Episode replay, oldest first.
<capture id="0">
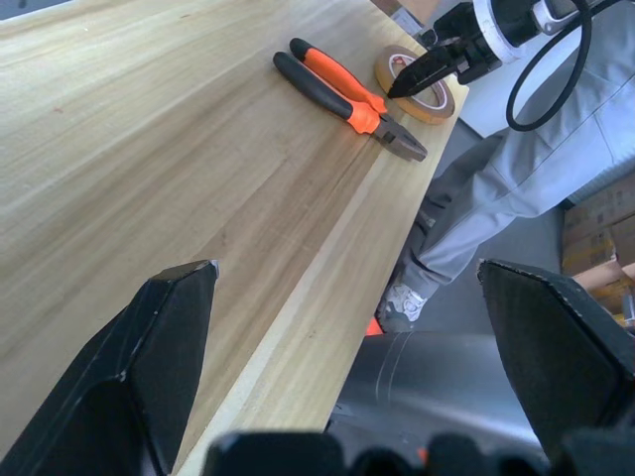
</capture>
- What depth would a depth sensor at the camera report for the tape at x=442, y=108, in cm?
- 41.5 centimeters from the camera.
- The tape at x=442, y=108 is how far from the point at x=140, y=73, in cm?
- Roughly 29.6 centimeters.
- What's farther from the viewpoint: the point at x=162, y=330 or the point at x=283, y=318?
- It's the point at x=283, y=318.
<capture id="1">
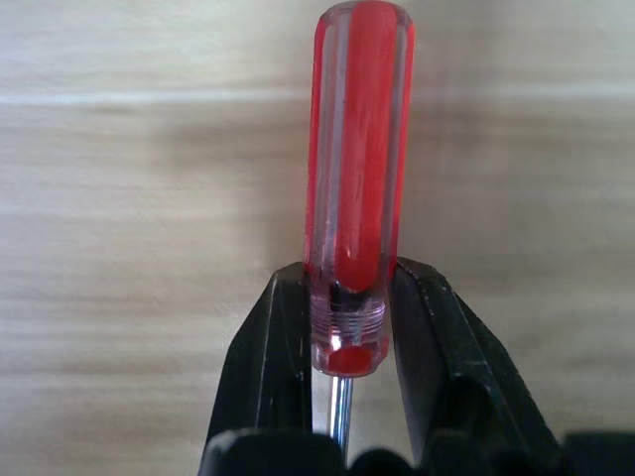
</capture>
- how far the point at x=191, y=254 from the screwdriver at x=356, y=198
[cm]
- roughly 5.6 centimeters
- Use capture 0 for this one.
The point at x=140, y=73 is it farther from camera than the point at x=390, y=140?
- Nope.
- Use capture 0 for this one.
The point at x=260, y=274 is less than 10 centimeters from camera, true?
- Nope.
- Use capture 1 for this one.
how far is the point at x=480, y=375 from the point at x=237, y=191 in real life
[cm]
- About 7.9 centimeters apart.
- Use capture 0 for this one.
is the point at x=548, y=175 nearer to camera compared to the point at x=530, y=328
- Nope.
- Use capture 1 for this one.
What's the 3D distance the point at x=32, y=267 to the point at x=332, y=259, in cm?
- About 9.6 centimeters.
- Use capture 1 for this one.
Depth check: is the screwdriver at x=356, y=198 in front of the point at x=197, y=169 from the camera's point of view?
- Yep.
